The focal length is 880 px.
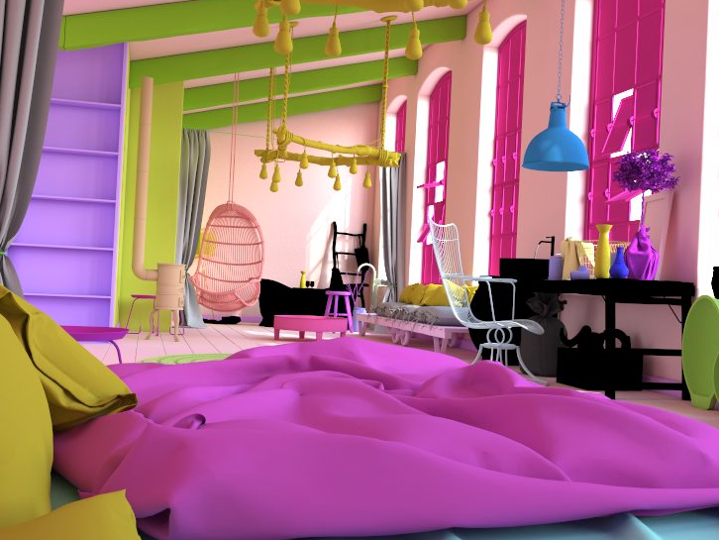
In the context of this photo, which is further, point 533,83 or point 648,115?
point 533,83

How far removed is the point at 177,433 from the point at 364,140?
45.0ft

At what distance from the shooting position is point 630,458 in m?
1.79

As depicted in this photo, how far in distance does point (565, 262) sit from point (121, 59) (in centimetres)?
497

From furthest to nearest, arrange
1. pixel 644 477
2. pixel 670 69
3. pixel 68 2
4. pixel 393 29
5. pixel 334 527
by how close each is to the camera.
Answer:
pixel 393 29
pixel 68 2
pixel 670 69
pixel 644 477
pixel 334 527

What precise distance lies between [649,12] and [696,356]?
3.08 metres

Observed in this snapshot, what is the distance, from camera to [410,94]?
43.3ft

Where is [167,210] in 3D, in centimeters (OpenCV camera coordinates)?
(-236, -73, 1101)

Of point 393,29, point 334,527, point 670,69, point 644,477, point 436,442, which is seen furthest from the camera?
point 393,29

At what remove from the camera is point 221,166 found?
1440cm

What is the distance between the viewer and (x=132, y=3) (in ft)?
25.9

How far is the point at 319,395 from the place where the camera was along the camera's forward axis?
219 cm

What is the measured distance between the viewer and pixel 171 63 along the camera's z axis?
10.1m

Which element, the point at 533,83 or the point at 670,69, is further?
the point at 533,83

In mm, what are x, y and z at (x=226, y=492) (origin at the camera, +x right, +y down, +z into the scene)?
(-214, 359, 1424)

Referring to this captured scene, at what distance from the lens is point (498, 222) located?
1013 cm

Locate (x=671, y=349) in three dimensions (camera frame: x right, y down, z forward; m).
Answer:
(2.15, 0.54, 5.93)

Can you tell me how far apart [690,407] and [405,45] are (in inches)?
258

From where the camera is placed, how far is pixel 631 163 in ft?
20.1

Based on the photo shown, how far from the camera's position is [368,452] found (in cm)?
154

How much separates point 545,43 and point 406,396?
7.11 m

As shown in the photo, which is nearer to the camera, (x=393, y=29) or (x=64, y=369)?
(x=64, y=369)

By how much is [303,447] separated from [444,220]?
34.8ft
